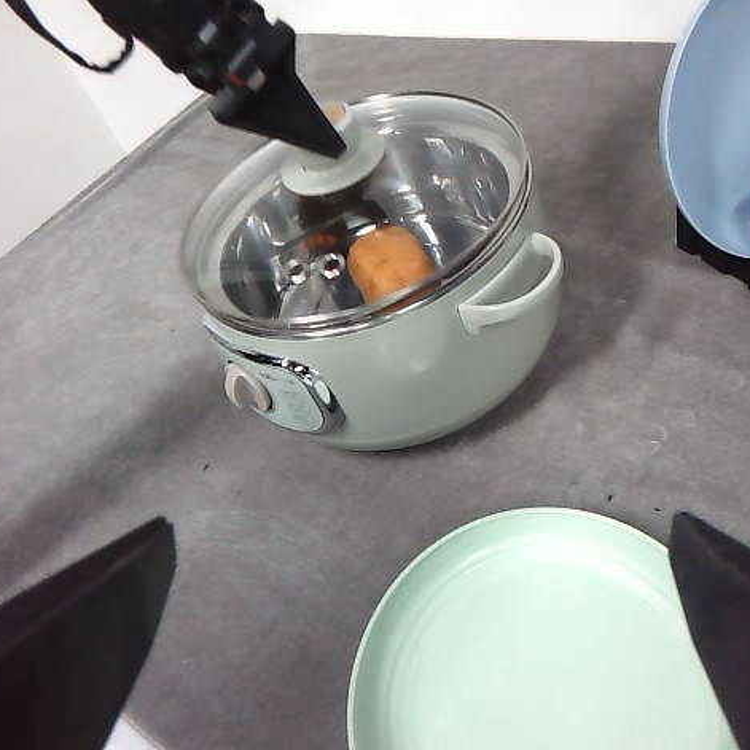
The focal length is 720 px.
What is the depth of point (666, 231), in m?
0.583
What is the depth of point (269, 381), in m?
0.445
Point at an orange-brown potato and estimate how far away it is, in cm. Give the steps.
Pixel: (389, 260)
Endpoints: (352, 277), (419, 244)
Size in the image = sqrt((419 - 352)**2 + (277 - 244)**2) = 75 px
Actual size ~ 5.3 cm
Depth = focal length * actual size / size in the image = 720 * 5.3 / 75 = 50.9 cm
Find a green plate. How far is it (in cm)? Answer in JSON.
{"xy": [531, 631], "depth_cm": 39.5}
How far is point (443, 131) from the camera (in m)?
0.520
